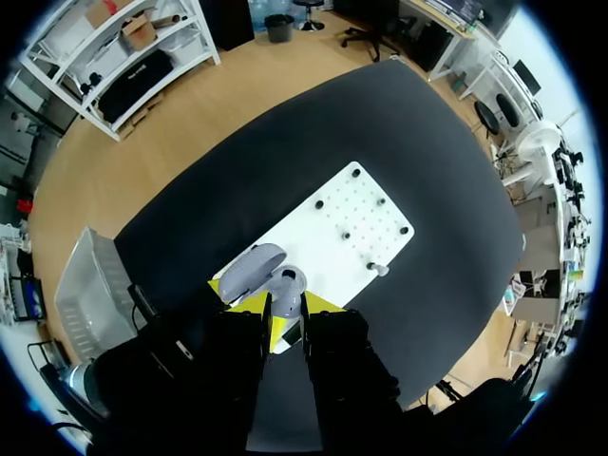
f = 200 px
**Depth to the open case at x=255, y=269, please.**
4.4 inches

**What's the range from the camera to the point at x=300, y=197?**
12.2 inches

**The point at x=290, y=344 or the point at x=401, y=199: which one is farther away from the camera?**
the point at x=401, y=199

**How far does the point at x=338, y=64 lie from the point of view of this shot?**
49.8 inches

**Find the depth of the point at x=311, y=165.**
12.5 inches

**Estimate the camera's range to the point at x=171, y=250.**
11.7 inches

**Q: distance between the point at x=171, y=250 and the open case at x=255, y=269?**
10.4 inches

